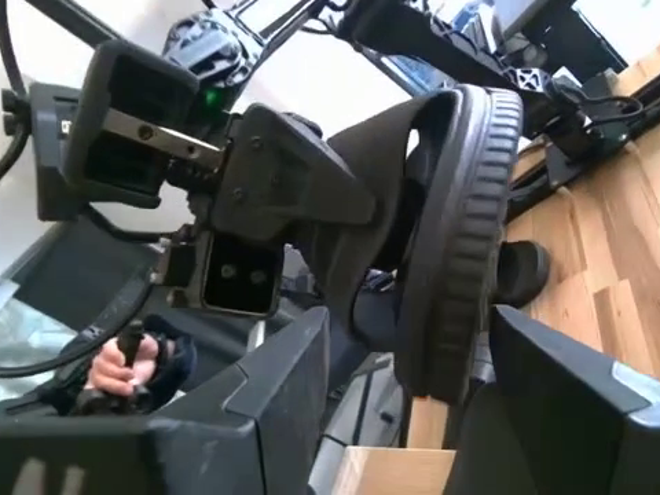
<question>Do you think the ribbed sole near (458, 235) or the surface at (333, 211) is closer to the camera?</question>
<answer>ribbed sole near (458, 235)</answer>
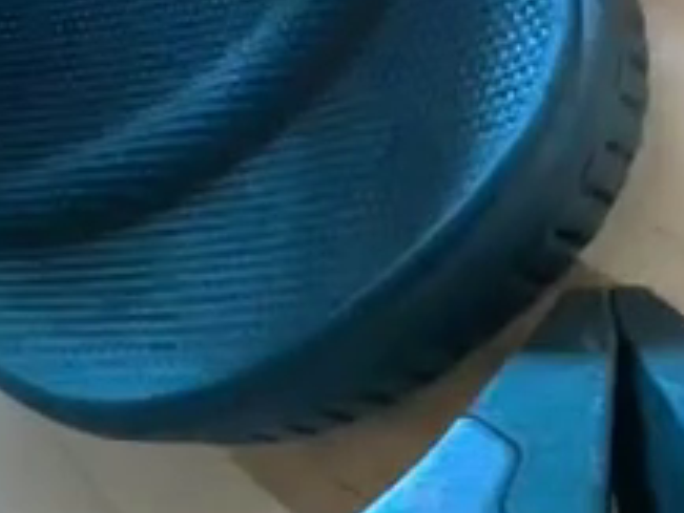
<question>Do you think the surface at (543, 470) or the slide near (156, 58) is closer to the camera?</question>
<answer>surface at (543, 470)</answer>
